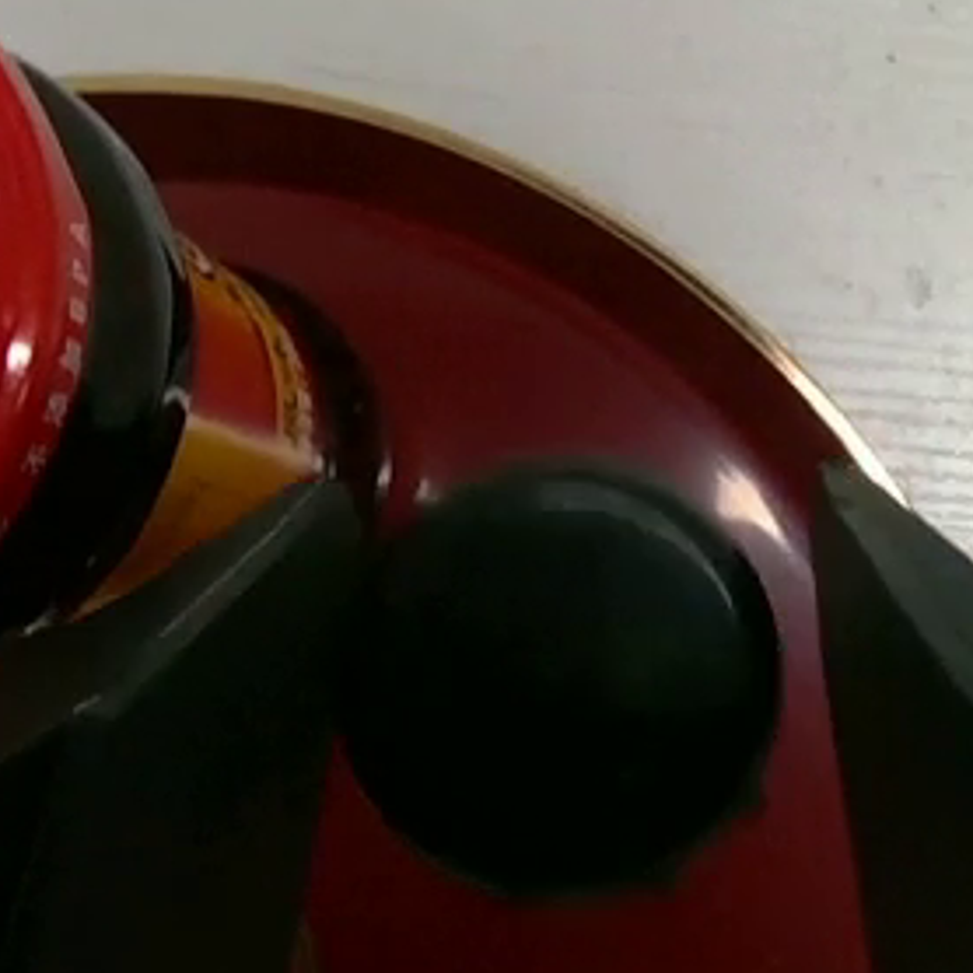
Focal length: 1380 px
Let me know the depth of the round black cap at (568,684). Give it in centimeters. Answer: 12.4 centimeters
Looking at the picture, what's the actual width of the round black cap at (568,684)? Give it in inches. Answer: 1.5 inches
